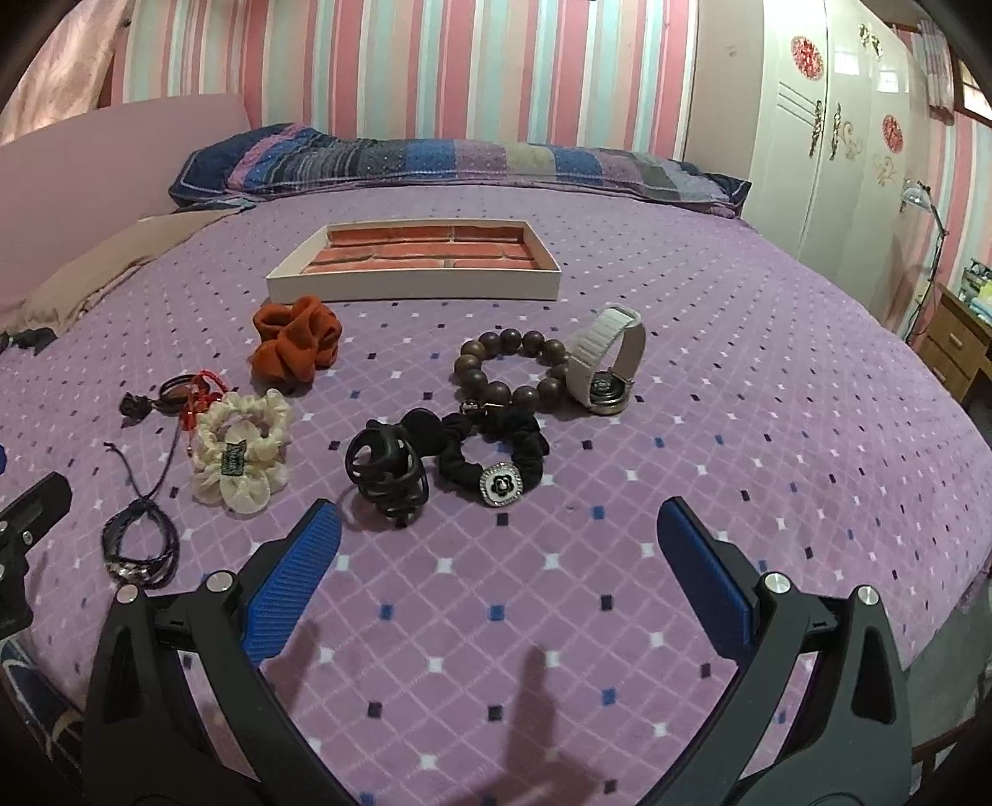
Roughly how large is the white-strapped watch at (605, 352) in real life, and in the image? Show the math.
Actual size: about 7.5 cm
Opposite edges: (588, 408), (620, 305)
Apparent size = sqrt((620 - 588)^2 + (408 - 305)^2) = 108 px
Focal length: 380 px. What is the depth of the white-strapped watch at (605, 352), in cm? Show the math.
Depth = focal length * actual size / apparent size = 380 * 7.5 / 108 = 26.4 cm
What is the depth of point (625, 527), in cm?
19.4
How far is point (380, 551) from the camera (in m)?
0.179
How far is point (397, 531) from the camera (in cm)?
18.7
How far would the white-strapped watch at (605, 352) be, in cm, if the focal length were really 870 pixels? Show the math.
Depth = focal length * actual size / apparent size = 870 * 7.5 / 108 = 60.4 cm
